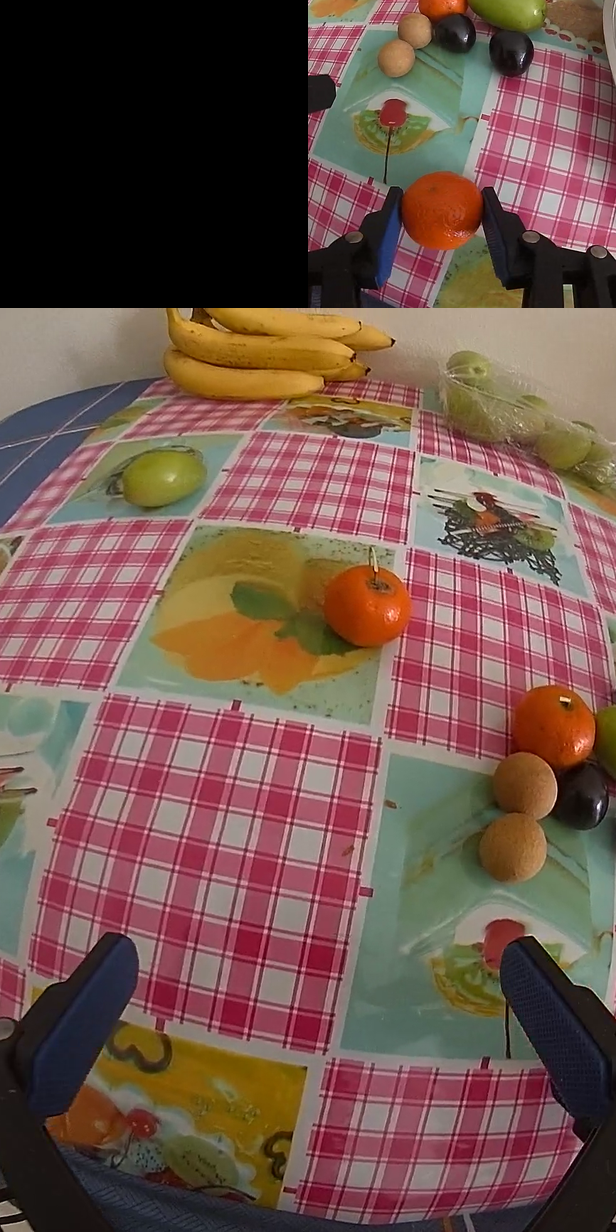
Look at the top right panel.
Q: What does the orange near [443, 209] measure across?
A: 3.7 centimetres
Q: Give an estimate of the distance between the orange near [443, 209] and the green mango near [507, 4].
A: 12.3 centimetres
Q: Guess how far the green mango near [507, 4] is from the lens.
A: 12.6 centimetres
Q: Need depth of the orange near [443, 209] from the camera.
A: 9.4 centimetres
